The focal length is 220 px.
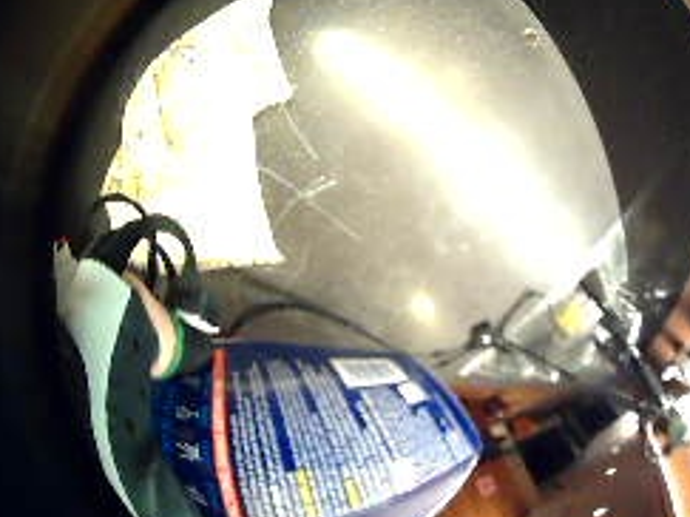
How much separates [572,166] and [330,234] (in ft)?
1.22

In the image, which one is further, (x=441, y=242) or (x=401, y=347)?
(x=401, y=347)

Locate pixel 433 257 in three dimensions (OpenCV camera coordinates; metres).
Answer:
(0.120, -0.002, 0.279)

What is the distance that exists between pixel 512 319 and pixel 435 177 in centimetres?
35.4

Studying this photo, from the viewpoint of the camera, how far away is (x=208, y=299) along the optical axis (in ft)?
1.10

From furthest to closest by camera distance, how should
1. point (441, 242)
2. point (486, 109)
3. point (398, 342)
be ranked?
point (398, 342)
point (441, 242)
point (486, 109)

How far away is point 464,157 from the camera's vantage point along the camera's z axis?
0.21 metres

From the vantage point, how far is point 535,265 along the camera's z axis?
27.8 cm

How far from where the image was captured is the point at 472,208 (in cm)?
24.0

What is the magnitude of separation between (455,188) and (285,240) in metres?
0.22

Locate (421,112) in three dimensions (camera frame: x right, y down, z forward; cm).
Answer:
(7.2, -15.7, 18.9)

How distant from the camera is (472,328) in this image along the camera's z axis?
1.175ft

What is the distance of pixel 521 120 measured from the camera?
0.17 meters

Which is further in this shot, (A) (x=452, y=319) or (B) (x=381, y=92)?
(A) (x=452, y=319)

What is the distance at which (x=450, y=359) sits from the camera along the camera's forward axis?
41.3 centimetres

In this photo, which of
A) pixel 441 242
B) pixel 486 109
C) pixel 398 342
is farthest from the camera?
pixel 398 342

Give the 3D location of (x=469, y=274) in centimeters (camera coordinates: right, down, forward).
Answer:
(18.9, 2.4, 29.2)

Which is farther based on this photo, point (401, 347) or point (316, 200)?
point (401, 347)

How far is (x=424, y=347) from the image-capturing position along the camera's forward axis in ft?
1.27

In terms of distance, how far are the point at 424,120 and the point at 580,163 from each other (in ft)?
0.88

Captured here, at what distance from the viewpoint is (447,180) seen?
225mm

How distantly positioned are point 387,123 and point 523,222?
0.786 ft

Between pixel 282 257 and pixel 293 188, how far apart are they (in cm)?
9.2
